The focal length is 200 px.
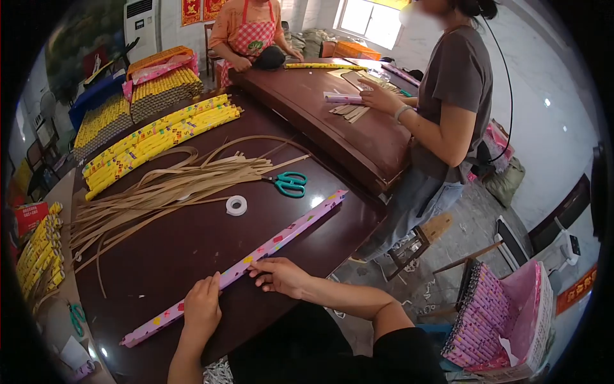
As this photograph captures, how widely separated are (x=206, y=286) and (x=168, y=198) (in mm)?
286

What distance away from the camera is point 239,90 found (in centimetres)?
82.8

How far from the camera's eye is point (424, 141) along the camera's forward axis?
1.400ft

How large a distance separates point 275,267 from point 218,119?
58.6cm

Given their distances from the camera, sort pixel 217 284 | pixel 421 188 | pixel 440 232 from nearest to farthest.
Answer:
pixel 217 284
pixel 421 188
pixel 440 232

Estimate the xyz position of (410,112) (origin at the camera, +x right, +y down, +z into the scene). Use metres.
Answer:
(0.289, -0.223, 0.456)

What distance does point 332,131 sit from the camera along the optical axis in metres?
0.618

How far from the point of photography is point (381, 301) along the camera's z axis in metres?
0.335

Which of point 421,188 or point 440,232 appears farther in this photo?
point 440,232

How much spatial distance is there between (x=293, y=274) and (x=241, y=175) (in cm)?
32.2

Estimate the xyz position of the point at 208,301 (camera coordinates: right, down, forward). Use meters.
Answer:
(-0.172, 0.190, 0.275)

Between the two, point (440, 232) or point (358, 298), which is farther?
point (440, 232)

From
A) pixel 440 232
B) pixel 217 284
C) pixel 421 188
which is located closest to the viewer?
pixel 217 284

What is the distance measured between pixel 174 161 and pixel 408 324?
0.752 meters

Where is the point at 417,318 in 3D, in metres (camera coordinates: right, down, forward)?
(0.794, 0.900, 1.023)

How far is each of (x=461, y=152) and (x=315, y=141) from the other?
480 millimetres

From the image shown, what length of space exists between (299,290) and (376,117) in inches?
28.26

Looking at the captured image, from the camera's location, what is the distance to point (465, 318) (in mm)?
594

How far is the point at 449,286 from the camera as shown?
115.5cm

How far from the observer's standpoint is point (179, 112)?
60.4cm

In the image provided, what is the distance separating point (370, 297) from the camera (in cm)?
33.2

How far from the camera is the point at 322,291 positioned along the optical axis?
327 mm
